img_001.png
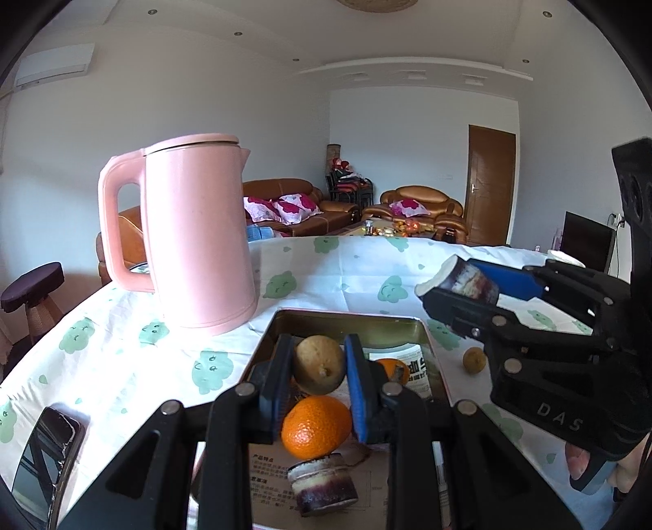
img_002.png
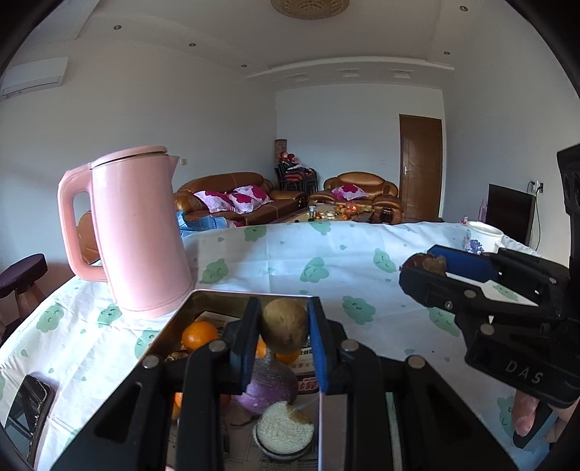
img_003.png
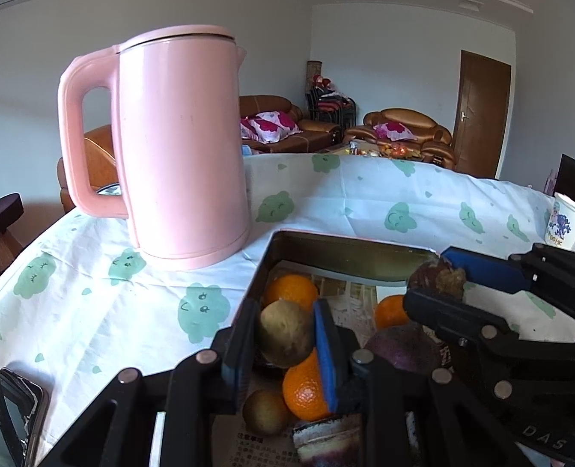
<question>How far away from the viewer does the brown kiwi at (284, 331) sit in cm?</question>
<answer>9.9</answer>
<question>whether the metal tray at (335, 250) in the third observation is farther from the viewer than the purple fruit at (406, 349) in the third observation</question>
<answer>yes</answer>
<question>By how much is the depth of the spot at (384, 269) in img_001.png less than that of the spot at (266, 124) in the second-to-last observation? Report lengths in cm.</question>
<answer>362.7</answer>
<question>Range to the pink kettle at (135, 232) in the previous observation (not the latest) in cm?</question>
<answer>23.3</answer>
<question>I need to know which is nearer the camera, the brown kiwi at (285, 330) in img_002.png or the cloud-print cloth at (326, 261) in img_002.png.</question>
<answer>brown kiwi</answer>
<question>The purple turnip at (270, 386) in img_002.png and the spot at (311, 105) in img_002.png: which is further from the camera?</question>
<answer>spot at (311, 105) in img_002.png</answer>
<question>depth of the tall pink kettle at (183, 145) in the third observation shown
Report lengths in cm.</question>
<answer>20.0</answer>
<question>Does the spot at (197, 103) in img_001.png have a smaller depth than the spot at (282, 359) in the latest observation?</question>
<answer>no</answer>
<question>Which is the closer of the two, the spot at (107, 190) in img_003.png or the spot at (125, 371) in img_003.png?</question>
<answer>spot at (125, 371) in img_003.png</answer>
